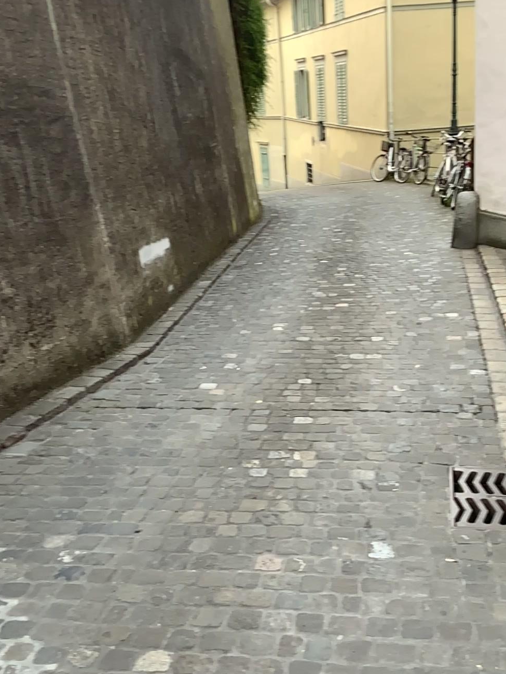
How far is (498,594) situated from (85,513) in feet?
5.06

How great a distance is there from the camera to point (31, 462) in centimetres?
365

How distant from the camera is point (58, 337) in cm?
463

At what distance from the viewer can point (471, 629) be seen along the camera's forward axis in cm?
230

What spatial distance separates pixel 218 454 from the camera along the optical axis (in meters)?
3.61

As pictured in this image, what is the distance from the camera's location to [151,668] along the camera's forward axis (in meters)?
2.22

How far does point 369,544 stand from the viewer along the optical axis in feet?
9.18

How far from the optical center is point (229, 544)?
2.85 m

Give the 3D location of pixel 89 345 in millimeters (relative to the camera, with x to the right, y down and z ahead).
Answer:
(-956, 52, 4919)

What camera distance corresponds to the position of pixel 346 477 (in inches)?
131

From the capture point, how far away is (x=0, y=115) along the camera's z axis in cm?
426

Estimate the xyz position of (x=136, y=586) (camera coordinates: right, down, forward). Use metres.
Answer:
(-0.37, 0.79, 2.61)

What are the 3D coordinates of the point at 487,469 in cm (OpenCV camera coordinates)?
(95, 54, 329)
